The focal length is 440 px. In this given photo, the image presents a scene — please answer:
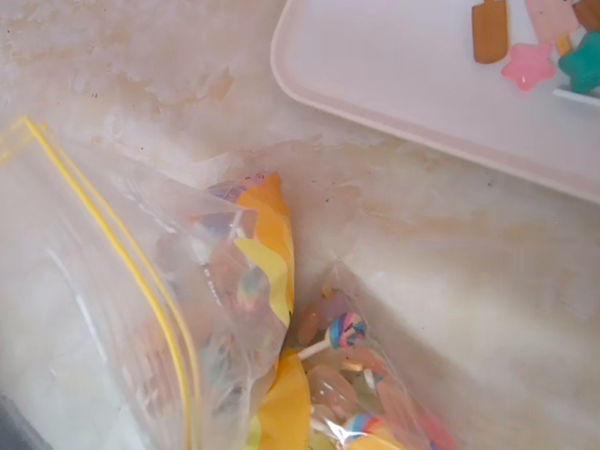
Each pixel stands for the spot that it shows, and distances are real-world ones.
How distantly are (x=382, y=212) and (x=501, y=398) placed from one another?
9.6cm

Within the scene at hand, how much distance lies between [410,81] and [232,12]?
0.128 meters

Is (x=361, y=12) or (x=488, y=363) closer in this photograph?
(x=488, y=363)

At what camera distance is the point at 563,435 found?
0.690 feet

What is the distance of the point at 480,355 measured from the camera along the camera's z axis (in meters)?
0.224

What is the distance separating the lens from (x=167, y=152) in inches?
11.72

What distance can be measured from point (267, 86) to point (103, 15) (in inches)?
6.59

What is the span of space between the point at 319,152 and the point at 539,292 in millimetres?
124

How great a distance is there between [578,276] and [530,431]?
0.217 ft

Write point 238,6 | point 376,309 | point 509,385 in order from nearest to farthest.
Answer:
point 509,385, point 376,309, point 238,6

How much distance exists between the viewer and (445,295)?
232 millimetres

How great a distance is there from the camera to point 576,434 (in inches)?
8.23

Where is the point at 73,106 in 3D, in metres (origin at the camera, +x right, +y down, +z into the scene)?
(-0.184, -0.091, 0.335)

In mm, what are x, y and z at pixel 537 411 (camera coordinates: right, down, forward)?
(100, 76, 214)

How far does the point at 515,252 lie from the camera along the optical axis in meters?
0.226

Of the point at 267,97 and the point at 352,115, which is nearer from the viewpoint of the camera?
the point at 352,115

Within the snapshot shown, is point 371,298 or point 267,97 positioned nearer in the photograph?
point 371,298

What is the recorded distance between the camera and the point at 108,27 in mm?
334

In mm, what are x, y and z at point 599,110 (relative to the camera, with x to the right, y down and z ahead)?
(128, -47, 223)

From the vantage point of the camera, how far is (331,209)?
256mm

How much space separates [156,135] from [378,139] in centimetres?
15.2

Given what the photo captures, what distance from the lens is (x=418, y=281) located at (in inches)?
9.33

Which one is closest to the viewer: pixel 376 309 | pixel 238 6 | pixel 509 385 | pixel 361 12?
pixel 509 385
